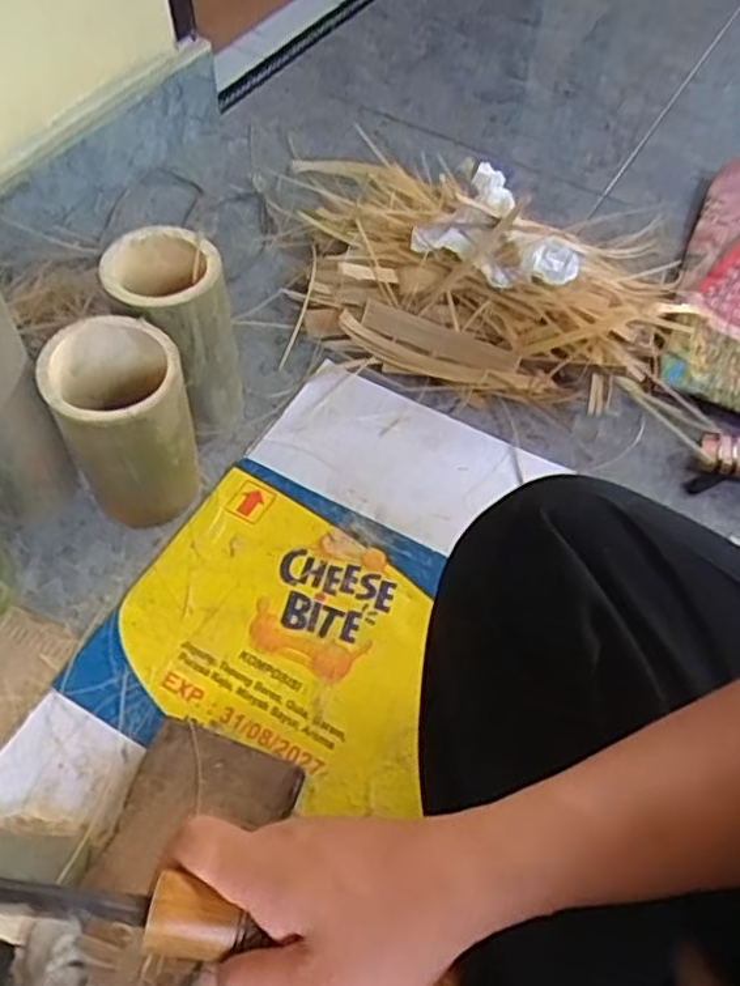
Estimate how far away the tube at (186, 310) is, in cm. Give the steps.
Edges: (118, 238), (238, 418)
Real size ≈ 19.3 cm
Size in the image = √((238 - 118)² + (418 - 238)²) = 216 px
Focal length ≈ 790 px
Distance = focal length × real size / size in the image = 790 × 19.3 / 216 = 70.6 cm
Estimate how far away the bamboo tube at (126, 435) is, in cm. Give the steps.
Edges: (79, 320), (178, 517)
Real size ≈ 17.9 cm
Size in the image = √((178 - 79)² + (517 - 320)²) = 220 px
Distance = focal length × real size / size in the image = 790 × 17.9 / 220 = 64.3 cm
